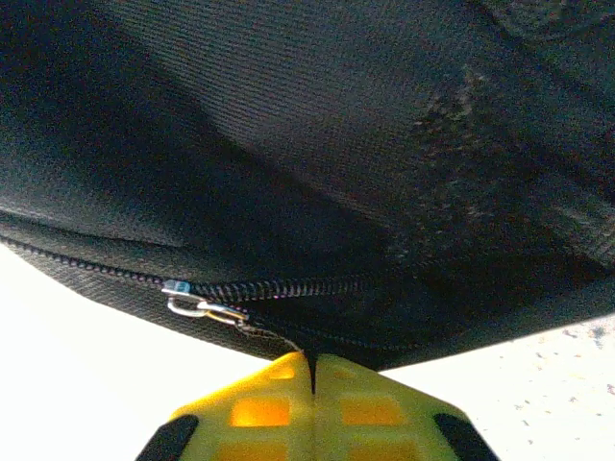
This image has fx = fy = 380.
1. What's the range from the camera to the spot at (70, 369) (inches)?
Approximately 7.1 in
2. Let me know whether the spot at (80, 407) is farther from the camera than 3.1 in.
Yes
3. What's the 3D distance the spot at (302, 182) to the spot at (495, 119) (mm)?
Approximately 54 mm
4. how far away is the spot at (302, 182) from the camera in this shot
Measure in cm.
Approximately 11.0 cm
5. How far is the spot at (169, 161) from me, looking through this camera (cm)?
Approximately 10.2 cm
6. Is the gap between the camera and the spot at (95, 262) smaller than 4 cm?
No
